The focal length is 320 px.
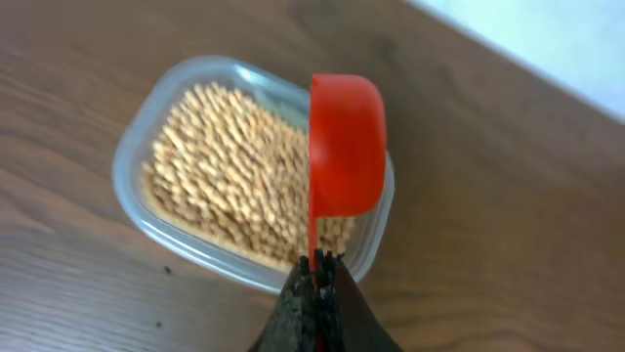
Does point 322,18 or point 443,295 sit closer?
point 443,295

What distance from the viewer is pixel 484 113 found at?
1.178 ft

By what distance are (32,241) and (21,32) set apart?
15.4cm

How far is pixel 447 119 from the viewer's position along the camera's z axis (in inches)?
13.40

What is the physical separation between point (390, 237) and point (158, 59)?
0.25 meters

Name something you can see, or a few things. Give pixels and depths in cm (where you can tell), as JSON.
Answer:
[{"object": "red scoop", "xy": [347, 147], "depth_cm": 11.2}, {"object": "clear tub", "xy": [125, 171]}]

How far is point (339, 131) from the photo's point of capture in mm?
113

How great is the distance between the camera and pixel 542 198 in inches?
14.09

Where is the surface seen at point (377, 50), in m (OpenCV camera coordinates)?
(0.071, -0.129, 0.330)

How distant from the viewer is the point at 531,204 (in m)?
0.35

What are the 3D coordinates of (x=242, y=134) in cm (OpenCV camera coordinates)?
(-4.5, -2.7, 21.3)

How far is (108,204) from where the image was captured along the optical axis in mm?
225

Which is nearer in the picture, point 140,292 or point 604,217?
point 140,292

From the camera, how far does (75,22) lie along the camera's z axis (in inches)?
9.67

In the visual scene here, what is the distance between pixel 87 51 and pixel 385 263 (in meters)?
0.30

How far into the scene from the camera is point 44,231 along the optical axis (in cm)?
21.1

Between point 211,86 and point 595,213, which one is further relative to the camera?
point 595,213

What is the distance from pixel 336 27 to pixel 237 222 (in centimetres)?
22.5
